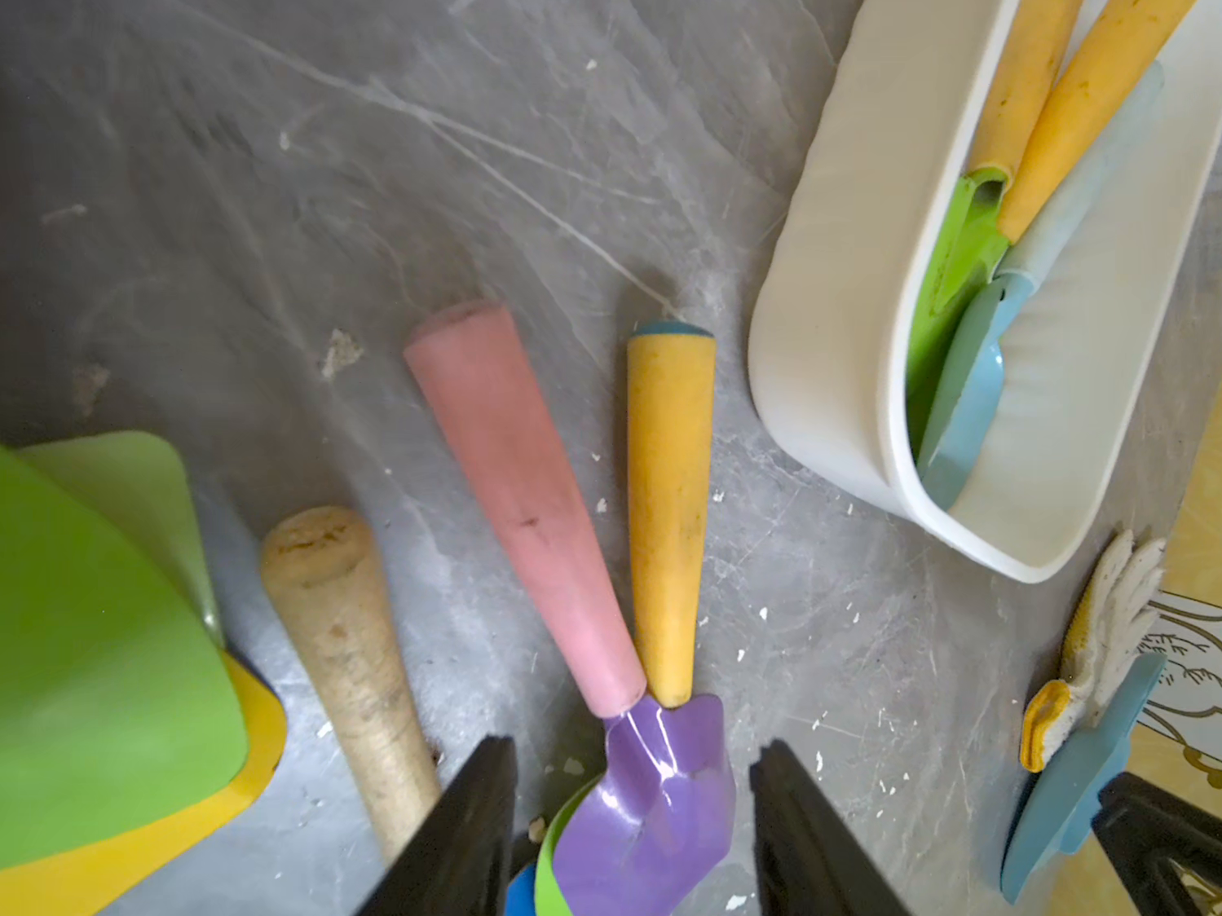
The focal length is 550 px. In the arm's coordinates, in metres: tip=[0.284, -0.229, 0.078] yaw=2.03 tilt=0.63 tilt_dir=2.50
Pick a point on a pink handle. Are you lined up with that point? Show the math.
Pink handle: pixel (523, 513)
Spot straight below the gripper: (482, 606)
Offset right in the image: about 0.002 m
Offset up in the image: about 0.033 m
Image right, in the arm's axes = (cos(yaw), sin(yaw)) = (cos(2.03), sin(2.03)) = (-0.443, 0.896)
Image up, in the arm's axes = (-sin(yaw), cos(yaw)) = (-0.896, -0.443)
Move = offset right * image right + offset up * image up = 0.002 * (-0.443, 0.896) + 0.033 * (-0.896, -0.443) = (-0.030, -0.013) m
New position = tip + move = (0.284, -0.229) + (-0.030, -0.013) = (0.254, -0.242) m
Length of the move = sqrt((-0.030)^2 + (-0.013)^2) = 0.033 m
Lined up (within 0.02 m)? 0.033 >= 0.02, so no
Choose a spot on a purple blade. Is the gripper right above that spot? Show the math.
Purple blade: pixel (641, 835)
Spot straight below the gripper: (482, 606)
Offset right in the image: about 0.032 m
Offset up in the image: about -0.062 m
Image right, in the arm's axes = (cos(yaw), sin(yaw)) = (cos(2.03), sin(2.03)) = (-0.443, 0.896)
Image up, in the arm's axes = (-sin(yaw), cos(yaw)) = (-0.896, -0.443)
Move = offset right * image right + offset up * image up = 0.032 * (-0.443, 0.896) + (-0.062) * (-0.896, -0.443) = (0.041, 0.056) m
New position = tip + move = (0.284, -0.229) + (0.041, 0.056) = (0.325, -0.173) m
Length of the move = sqrt(0.041^2 + 0.056^2) = 0.069 m
Lined up (within 0.02 m)? 0.069 >= 0.02, so no
